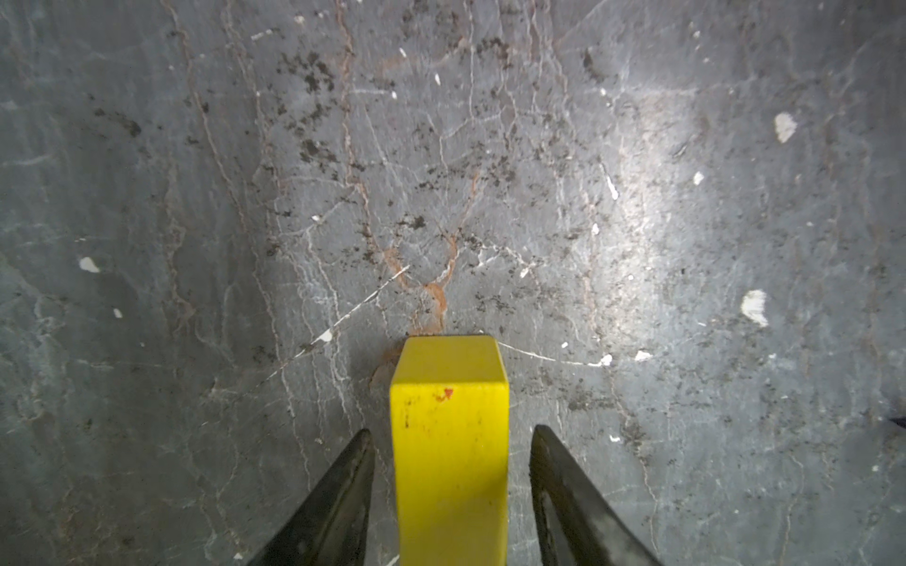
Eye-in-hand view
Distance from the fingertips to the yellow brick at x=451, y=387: 31 millimeters.
